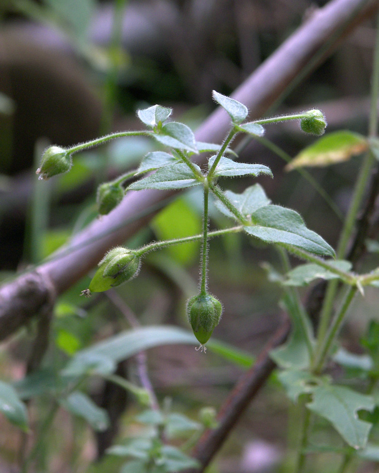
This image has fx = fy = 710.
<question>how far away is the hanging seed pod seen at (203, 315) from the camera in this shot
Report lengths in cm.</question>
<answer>About 12.7 cm.</answer>
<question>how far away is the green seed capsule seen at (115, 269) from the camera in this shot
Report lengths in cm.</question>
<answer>About 13.0 cm.</answer>
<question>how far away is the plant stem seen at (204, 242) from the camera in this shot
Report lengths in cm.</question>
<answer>About 12.6 cm.</answer>
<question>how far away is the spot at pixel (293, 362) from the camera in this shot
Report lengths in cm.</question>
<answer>About 18.4 cm.</answer>
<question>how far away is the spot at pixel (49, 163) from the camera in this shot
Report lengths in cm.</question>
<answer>About 13.8 cm.</answer>
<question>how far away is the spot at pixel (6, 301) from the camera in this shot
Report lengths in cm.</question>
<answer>About 18.5 cm.</answer>
